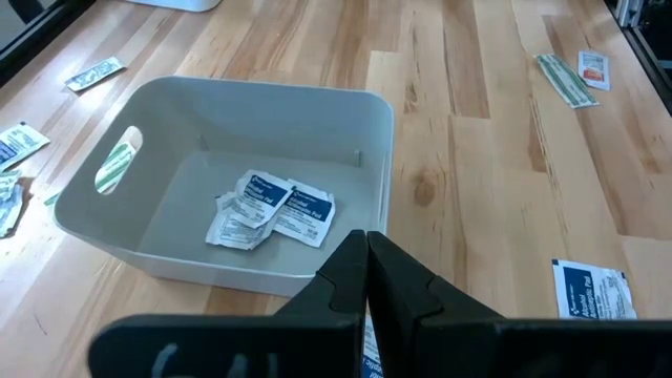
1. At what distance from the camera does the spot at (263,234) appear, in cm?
26.4
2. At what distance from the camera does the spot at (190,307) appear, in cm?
24.3
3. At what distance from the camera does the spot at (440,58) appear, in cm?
40.7
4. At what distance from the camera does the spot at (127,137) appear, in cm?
33.0
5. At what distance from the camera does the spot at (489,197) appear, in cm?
29.3
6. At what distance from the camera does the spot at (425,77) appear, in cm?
38.8
